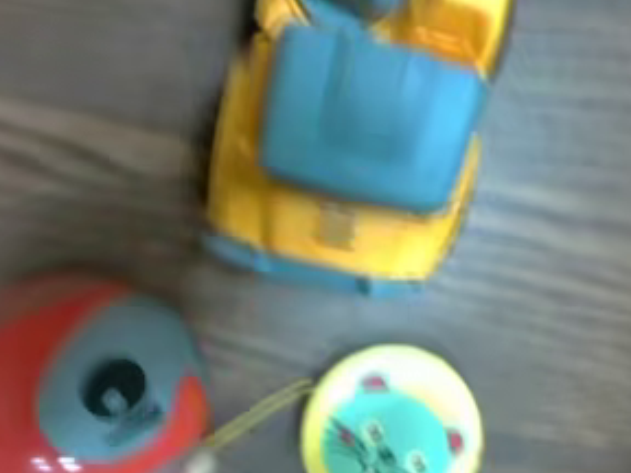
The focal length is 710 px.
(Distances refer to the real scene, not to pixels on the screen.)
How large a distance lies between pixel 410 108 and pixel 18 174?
0.373ft

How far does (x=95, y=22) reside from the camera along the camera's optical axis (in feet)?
0.644

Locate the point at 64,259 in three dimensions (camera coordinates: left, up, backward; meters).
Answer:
(0.065, -0.006, -0.196)

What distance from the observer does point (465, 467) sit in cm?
19.4

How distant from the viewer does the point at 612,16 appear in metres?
0.206

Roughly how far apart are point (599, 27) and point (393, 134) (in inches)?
4.33

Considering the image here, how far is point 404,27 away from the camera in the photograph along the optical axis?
0.465 feet

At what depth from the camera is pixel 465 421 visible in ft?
0.637

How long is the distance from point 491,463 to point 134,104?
0.469 feet

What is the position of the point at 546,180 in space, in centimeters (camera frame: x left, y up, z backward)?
(-6.8, 1.6, -20.5)

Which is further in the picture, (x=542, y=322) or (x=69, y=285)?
(x=542, y=322)

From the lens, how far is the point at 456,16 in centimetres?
13.8

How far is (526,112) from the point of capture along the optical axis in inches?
8.05

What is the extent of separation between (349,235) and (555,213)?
83 mm

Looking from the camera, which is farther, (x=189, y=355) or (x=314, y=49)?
(x=189, y=355)

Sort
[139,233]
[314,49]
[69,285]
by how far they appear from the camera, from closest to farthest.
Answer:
1. [314,49]
2. [69,285]
3. [139,233]

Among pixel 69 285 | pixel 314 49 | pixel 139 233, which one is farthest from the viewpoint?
pixel 139 233

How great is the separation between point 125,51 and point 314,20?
7.6 cm

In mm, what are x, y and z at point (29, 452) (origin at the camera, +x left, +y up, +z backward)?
(54, -41, -138)

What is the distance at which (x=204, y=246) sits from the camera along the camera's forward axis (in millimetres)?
198

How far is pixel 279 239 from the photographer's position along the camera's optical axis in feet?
0.511

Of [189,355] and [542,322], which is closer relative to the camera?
[189,355]
